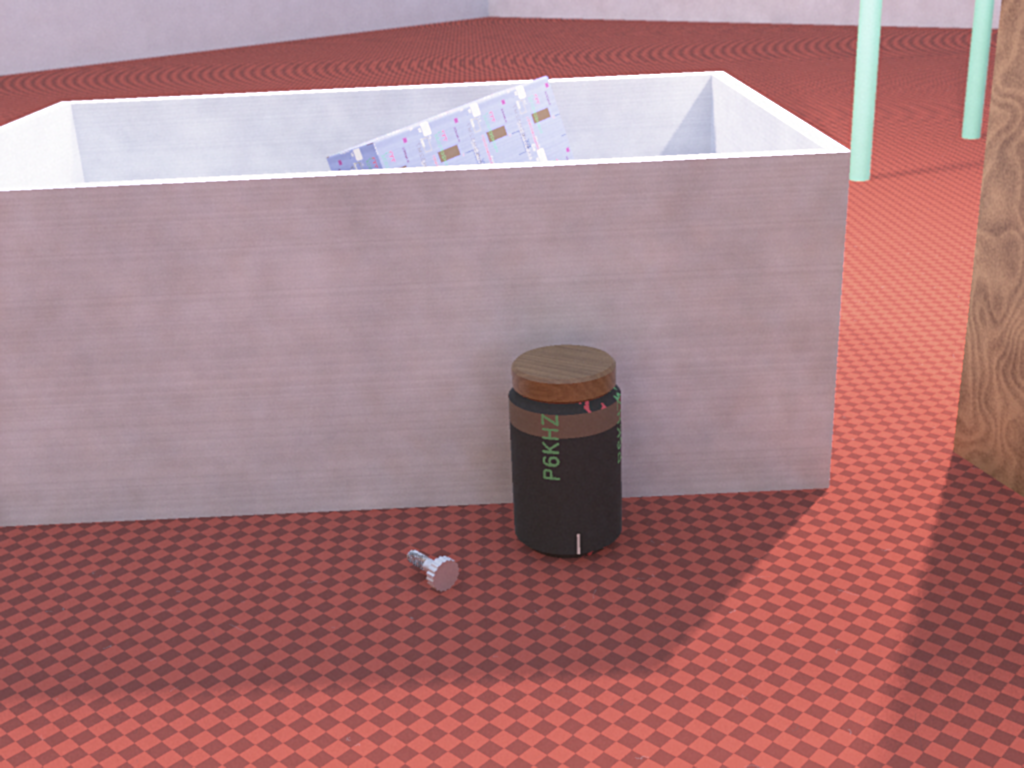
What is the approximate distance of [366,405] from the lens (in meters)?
0.73

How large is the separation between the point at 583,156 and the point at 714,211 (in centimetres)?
39.3

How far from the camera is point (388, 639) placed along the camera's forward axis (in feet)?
2.03

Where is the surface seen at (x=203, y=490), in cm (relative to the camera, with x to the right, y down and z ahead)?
(-20.0, 6.9, 75.1)

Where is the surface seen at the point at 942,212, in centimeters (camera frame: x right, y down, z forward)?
(53.1, -21.2, 142.9)

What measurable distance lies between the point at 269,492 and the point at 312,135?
16.63 inches

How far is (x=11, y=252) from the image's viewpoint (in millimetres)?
691

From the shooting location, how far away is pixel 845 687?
0.56 meters

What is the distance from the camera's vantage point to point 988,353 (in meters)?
0.75

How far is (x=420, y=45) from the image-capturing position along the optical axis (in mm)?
3783

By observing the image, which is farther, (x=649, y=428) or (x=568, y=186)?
(x=649, y=428)

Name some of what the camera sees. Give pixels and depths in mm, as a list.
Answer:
- bolt [436, 570]: 652 mm

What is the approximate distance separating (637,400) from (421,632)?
21.0 cm

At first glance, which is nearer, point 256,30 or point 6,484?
point 6,484

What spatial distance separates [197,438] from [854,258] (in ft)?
2.60

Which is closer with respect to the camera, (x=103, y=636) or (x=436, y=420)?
(x=103, y=636)

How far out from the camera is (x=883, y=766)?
511 millimetres

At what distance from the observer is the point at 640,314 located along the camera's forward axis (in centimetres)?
71.3
